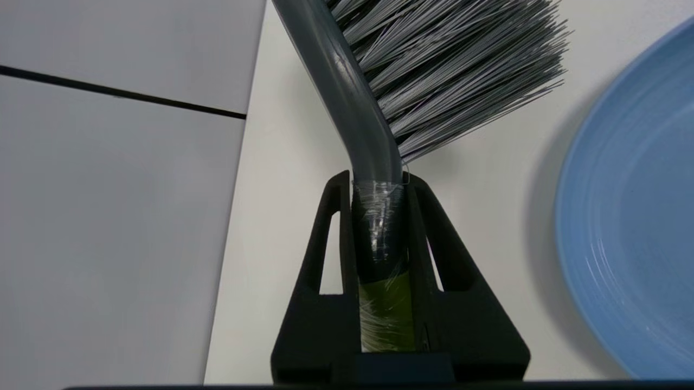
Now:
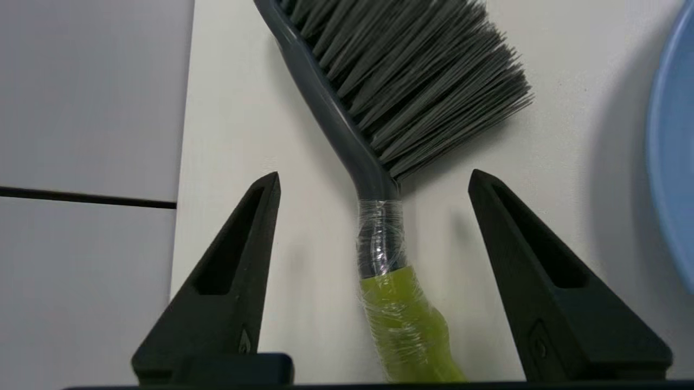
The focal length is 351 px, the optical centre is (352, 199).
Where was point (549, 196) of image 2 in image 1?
[507, 177]
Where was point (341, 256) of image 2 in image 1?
hidden
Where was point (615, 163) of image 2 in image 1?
[555, 164]
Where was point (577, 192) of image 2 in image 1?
[526, 179]
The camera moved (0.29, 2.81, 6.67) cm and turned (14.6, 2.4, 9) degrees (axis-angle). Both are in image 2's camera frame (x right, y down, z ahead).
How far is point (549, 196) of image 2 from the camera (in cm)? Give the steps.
Same point in image 1: (507, 177)
Lens distortion: small
With the camera's turn undone = (507, 177) rotated by (-14.6, -2.4, -9) degrees = (493, 244)
Parallax in x = 493 - 549 = -56 px
Pixels from centre = 493 - 352 = 141 px
Depth = (focal length * move right - pixels from centre * move ahead) / parallax = (351 * 0.29 - 141 * 6.67) / (-56) = (101.79 - 940.47) / (-56) = -838.68 / (-56) = 15.0 cm
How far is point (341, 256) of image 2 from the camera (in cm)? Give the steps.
Same point in image 1: hidden, so can't triangulate
Depth: about 19.0 cm
